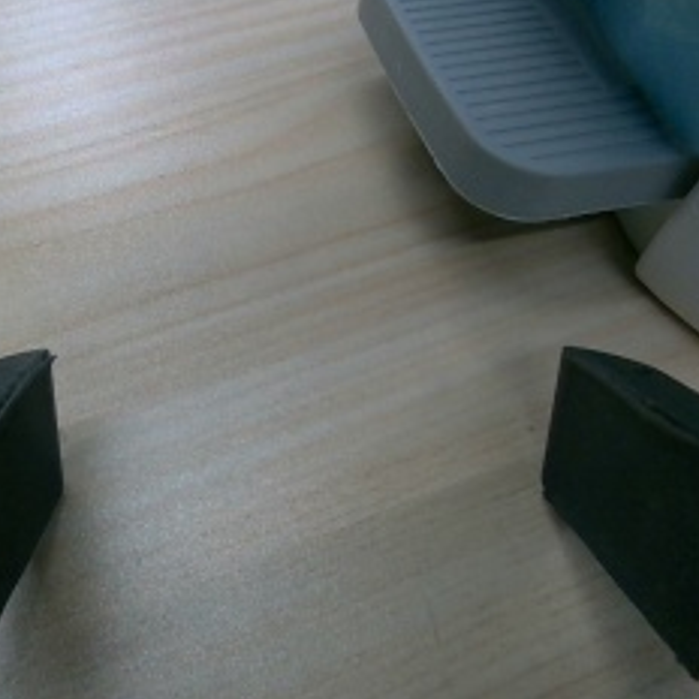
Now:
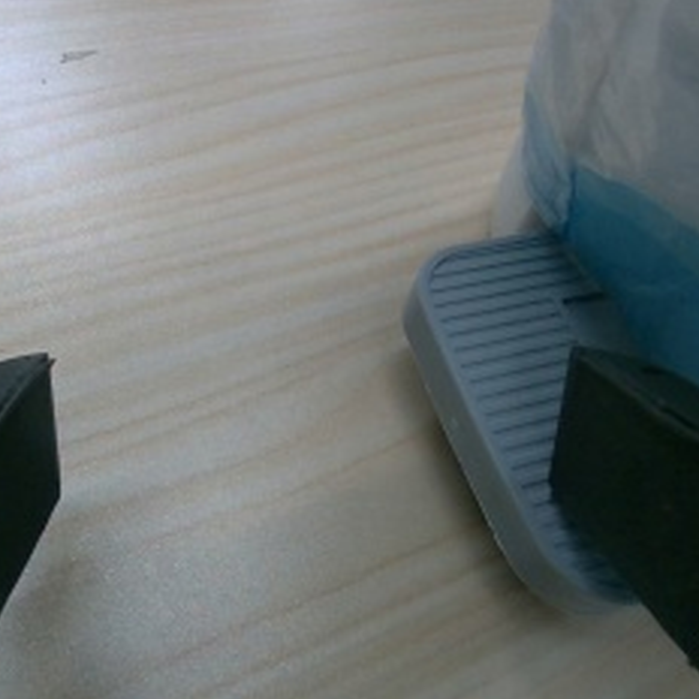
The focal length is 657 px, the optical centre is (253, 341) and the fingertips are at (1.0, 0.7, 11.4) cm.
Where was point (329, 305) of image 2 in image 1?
[297, 47]
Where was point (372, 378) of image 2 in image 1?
[337, 101]
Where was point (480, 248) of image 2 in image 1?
out of view
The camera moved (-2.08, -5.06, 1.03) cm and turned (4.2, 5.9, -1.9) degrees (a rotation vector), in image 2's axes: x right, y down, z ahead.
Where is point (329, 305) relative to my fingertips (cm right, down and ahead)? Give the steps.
Same point in image 1: (297, 47)
Lens distortion: small
Corrected for the turn = (297, 47) rotated by (-4.2, -5.9, 1.9) degrees = (238, 104)
Parallax in y = 104 − 305 = -201 px
Pixels from centre = 104 − 341 = -237 px
Depth = (focal length × move down − pixels from centre × move ahead) ÷ parallax = (657 × (-5.06) − (-237) × 1.03) ÷ (-201) = (-3324.42 − (-244.11)) ÷ (-201) = -3080.31 ÷ (-201) = 15.3 cm
Right of the camera = (x − centre x) × depth ÷ focal length = (329 − 253) × 15.3 ÷ 657 = 1.8 cm
Down from the camera = (y − centre y) × depth ÷ focal length = (305 − 341) × 15.3 ÷ 657 = -0.8 cm
Offset = (right, down, depth) − fingertips = (1.8, -0.8, 15.3) − (1.0, 0.7, 11.4) = (0.8, -1.5, 3.9) cm
If I closed now, would that point be between the fingertips? no
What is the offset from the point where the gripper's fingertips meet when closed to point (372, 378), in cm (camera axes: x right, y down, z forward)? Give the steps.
Same point in image 1: (337, 101)
Lens distortion: small
Corrected for the turn = (337, 101) rotated by (-4.2, -5.9, 1.9) degrees = (275, 158)
Parallax in y = 158 − 378 = -220 px
Pixels from centre = 158 − 341 = -183 px
Depth = (focal length × move down − pixels from centre × move ahead) ÷ parallax = (657 × (-5.06) − (-183) × 1.03) ÷ (-220) = (-3324.42 − (-188.49)) ÷ (-220) = -3135.93 ÷ (-220) = 14.3 cm
Right of the camera = (x − centre x) × depth ÷ focal length = (372 − 253) × 14.3 ÷ 657 = 2.6 cm
Down from the camera = (y − centre y) × depth ÷ focal length = (378 − 341) × 14.3 ÷ 657 = 0.8 cm
Offset = (right, down, depth) − fingertips = (2.6, 0.8, 14.3) − (1.0, 0.7, 11.4) = (1.6, 0.1, 2.9) cm
If I closed now, would that point be between the fingertips? no
